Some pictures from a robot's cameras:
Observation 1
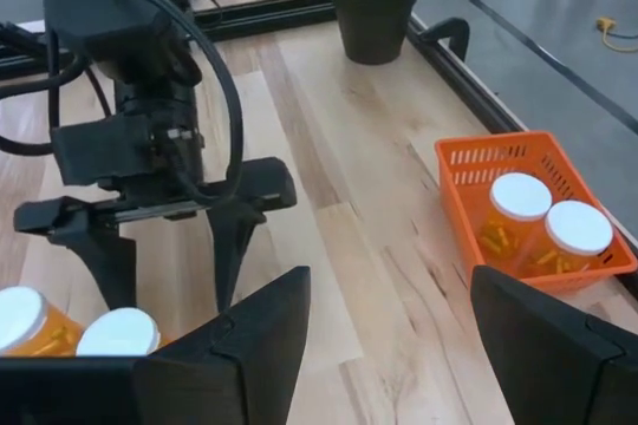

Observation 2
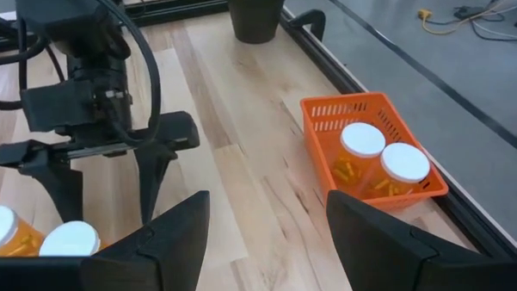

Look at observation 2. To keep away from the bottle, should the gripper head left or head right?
right
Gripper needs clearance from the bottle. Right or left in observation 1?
right
